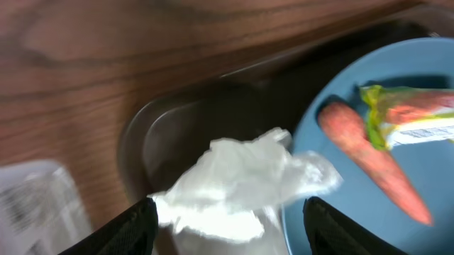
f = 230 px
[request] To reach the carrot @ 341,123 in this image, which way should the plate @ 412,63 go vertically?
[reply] down
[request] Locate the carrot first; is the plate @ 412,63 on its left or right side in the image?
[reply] right
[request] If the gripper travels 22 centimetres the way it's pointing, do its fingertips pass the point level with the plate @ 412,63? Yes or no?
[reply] yes
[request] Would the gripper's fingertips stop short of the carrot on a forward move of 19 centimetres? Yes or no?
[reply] no
